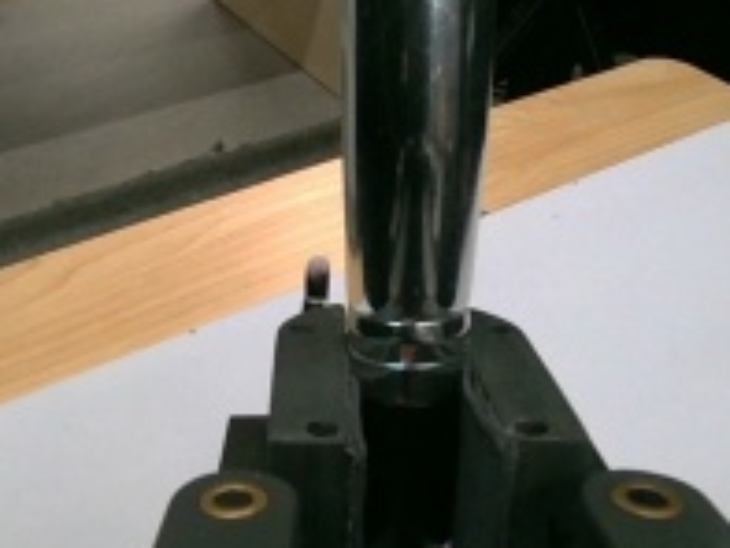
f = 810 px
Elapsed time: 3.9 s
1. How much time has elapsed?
The elapsed time is 3.9 seconds.
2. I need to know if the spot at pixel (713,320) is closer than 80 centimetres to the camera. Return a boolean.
True
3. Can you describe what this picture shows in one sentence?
A shiny, silvery cylindrical object stands upright between the dark jaws of a gripper, with a table that has a white surface and a wood-grain edge behind it.
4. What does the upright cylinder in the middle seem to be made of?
It seems to be made of polished metal or a chrome-like material.
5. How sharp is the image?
Rather soft and slightly blurry.
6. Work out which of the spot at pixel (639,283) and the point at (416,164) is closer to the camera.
The point at (416,164)
